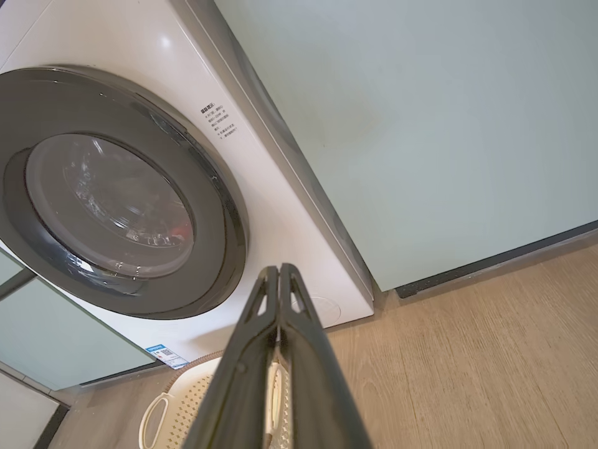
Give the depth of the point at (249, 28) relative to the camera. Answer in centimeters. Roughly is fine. approximately 35 centimeters
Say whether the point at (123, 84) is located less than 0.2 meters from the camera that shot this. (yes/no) no
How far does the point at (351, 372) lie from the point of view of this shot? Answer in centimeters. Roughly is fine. approximately 60 centimeters
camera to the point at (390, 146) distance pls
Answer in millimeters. approximately 431 millimeters
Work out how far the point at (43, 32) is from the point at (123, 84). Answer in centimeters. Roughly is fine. approximately 13 centimeters
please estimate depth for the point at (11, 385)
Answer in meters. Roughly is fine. approximately 0.95 meters
